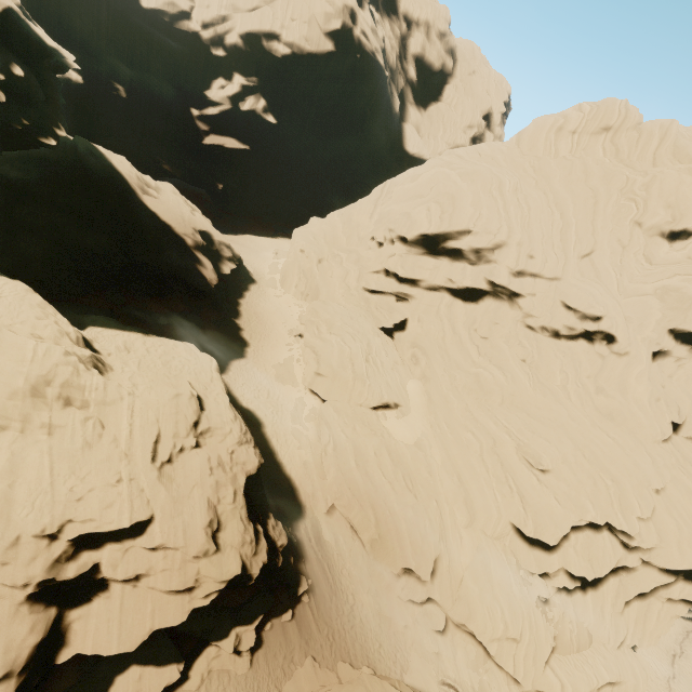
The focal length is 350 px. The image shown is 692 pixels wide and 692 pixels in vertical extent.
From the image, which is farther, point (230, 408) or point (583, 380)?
point (583, 380)

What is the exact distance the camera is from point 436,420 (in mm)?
30203

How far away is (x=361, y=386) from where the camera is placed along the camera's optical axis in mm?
29719

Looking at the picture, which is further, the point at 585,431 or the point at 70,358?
the point at 585,431

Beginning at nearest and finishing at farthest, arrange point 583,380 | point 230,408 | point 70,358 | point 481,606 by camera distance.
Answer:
point 70,358, point 230,408, point 481,606, point 583,380

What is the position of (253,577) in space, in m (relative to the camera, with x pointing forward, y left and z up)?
(16.59, 4.43, -11.12)

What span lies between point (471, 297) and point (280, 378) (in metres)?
20.8

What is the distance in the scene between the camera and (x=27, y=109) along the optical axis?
1777 cm

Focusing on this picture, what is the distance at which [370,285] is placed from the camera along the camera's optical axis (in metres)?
39.0

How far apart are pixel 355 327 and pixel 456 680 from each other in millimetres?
27118

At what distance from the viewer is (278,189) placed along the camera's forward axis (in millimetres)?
64312

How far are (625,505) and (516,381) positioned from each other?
1177 centimetres

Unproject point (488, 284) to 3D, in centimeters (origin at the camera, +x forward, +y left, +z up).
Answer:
(3362, -1382, 594)

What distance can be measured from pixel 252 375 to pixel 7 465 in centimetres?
1941

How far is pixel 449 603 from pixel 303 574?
10.7 meters

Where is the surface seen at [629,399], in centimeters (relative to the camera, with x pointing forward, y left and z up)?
(3028, -2484, -468)

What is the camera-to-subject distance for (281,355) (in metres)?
34.5

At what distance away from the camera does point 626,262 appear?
3316cm

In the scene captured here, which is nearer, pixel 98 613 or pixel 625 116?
pixel 98 613

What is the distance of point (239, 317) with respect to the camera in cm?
3688

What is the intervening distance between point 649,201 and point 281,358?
3798 cm

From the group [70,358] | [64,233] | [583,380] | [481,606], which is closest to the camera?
[70,358]

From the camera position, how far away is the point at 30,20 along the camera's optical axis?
1927 cm
